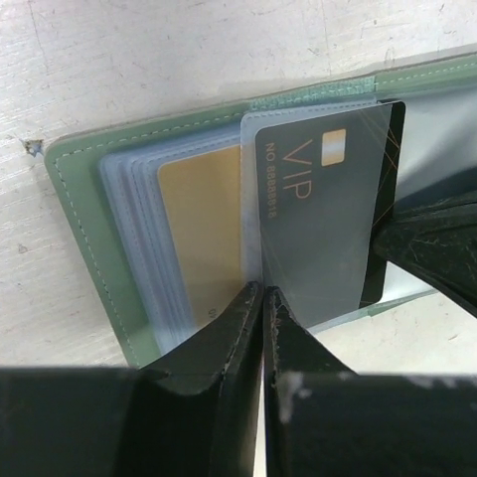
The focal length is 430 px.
The black VIP card @ (328, 154) is out of line with the gripper, and to fix that it must be moved in the image to the left.
For the black VIP card @ (328, 154) to get to the tan-gold credit card @ (200, 179), it must be dragged across the image to the left.
